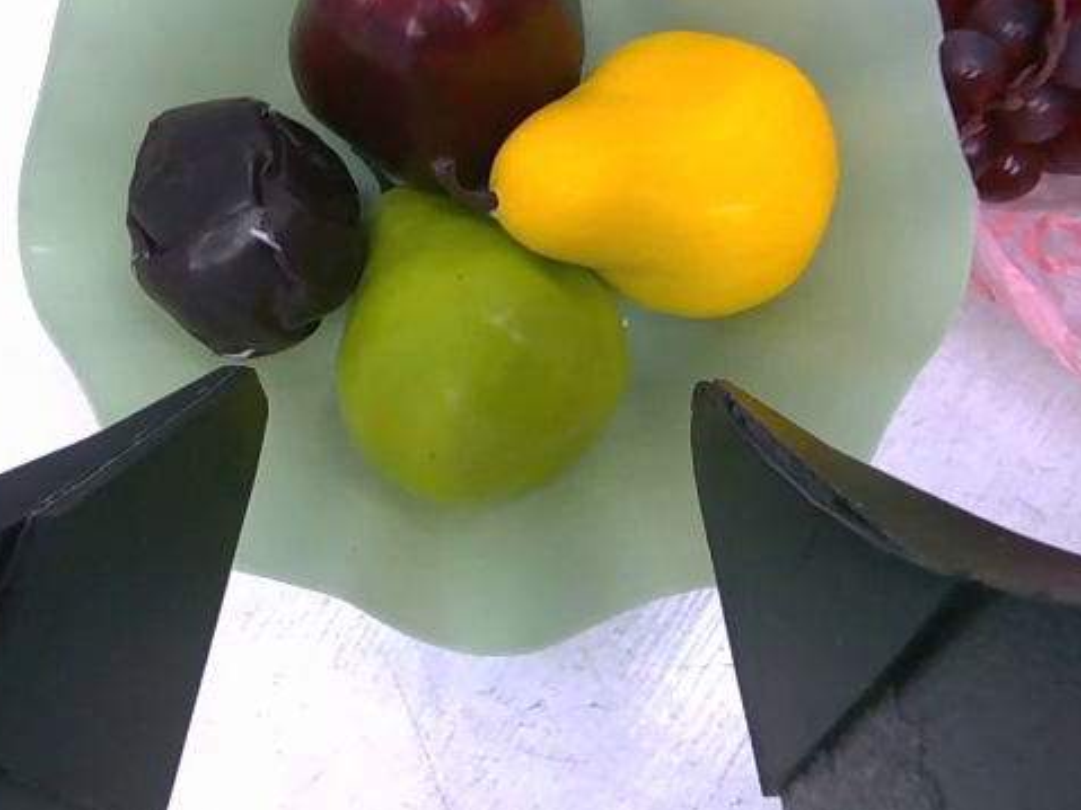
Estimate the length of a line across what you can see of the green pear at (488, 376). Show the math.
Physical span ≈ 7.1 cm
Edges: (352, 305), (600, 435)
Span in the image = √((600 - 352)² + (435 - 305)²) = 280 px
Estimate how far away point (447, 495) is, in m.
0.211
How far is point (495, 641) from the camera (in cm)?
20.8
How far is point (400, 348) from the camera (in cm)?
20.0
